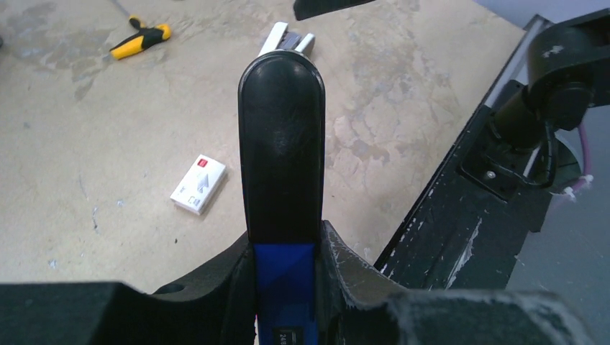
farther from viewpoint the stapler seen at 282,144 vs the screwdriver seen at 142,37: the screwdriver
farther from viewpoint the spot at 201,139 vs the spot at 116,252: the spot at 201,139
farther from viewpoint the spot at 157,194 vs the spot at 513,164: the spot at 513,164
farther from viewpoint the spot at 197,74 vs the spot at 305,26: the spot at 305,26
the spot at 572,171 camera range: 0.383m
